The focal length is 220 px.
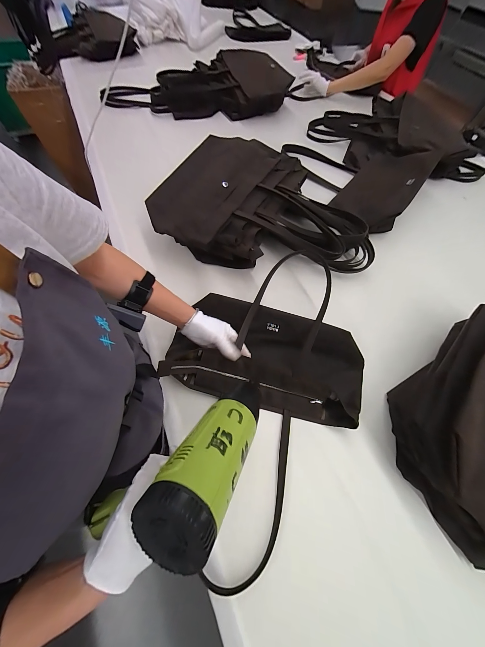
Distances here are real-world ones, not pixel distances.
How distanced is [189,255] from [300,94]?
1.055 metres

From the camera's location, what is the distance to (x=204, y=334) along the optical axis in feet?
1.443

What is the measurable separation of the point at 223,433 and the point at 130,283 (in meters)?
0.294

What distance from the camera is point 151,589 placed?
2.797 ft

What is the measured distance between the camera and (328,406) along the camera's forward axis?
1.481ft

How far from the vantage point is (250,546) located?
384mm

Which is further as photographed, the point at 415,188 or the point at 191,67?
the point at 191,67

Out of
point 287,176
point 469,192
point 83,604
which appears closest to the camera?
point 83,604

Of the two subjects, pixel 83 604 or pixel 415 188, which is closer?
pixel 83 604

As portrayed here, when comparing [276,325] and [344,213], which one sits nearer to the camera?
[276,325]

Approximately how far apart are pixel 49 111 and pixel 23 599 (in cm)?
188.9

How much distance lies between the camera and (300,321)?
485mm

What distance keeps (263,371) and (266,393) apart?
4.9 centimetres

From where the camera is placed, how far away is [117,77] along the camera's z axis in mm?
949

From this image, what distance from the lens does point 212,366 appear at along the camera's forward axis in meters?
0.464

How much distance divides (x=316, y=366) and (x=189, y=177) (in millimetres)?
595

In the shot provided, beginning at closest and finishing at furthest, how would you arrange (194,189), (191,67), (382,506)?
(382,506) → (194,189) → (191,67)

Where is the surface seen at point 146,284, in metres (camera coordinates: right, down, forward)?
(-0.173, -0.071, 0.400)

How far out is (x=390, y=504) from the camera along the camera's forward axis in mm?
414

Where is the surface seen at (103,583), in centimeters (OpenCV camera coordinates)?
(-12.4, 23.1, 19.8)

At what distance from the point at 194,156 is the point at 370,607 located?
1.060 meters

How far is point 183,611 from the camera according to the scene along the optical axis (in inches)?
32.88

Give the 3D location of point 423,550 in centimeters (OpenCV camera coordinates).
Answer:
(31.7, 39.7, 38.8)
